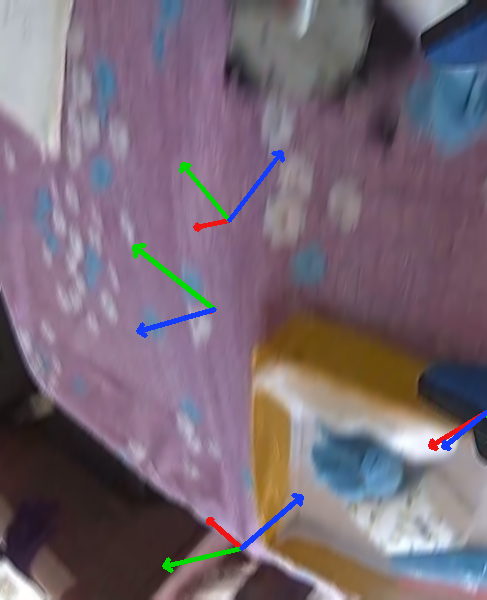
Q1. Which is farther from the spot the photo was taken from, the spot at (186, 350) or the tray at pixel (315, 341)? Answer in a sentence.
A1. Seen from the camera, of the spot at (186, 350) and the tray at pixel (315, 341) the further one is the spot at (186, 350).

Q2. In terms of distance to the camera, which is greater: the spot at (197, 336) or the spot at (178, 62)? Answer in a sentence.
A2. Looking at the spot at (197, 336) and the spot at (178, 62), the one further back is the spot at (197, 336).

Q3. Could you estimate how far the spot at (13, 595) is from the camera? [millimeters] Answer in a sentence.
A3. The z-distance from the camera to the spot at (13, 595) is 2163 mm.

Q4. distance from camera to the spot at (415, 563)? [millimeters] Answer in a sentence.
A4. The z-distance from the camera to the spot at (415, 563) is 327 mm.

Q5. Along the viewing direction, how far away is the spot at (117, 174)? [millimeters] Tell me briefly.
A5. The spot at (117, 174) is at a depth of 351 mm.

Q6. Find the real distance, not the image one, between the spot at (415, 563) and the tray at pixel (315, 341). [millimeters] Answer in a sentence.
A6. The tray at pixel (315, 341) lies at a distance from the spot at (415, 563) of about 198 mm.

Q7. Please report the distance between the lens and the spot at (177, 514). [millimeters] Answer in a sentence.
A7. In this image, the depth of the spot at (177, 514) is roughly 1408 mm.

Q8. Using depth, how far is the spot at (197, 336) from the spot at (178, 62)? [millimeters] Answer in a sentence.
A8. The 3D distance between the spot at (197, 336) and the spot at (178, 62) comes to 188 mm.

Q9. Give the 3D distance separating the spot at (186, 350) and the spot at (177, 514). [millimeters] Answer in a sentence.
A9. The spot at (177, 514) lies at a distance from the spot at (186, 350) of about 1175 mm.

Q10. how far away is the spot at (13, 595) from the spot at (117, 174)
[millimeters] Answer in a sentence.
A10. Measured in 3D, the distance from the spot at (117, 174) to the spot at (13, 595) is 2691 mm.

